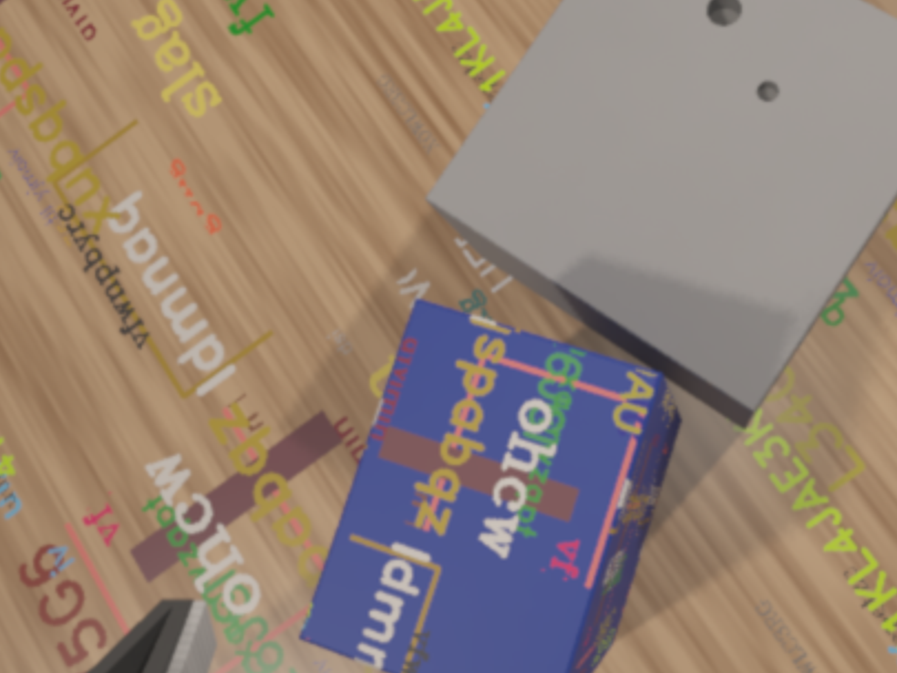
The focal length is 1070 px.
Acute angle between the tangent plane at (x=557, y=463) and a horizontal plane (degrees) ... 0°
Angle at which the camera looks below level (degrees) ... 74°
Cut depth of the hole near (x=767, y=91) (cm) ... 0.5 centimeters
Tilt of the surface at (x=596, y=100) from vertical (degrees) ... 90°
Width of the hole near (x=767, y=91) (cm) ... 0.6 centimeters
